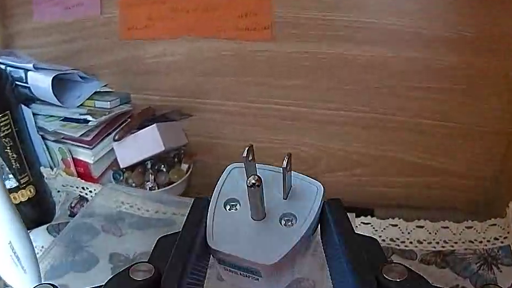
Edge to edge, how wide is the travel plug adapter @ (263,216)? Approximately 3.4 cm.
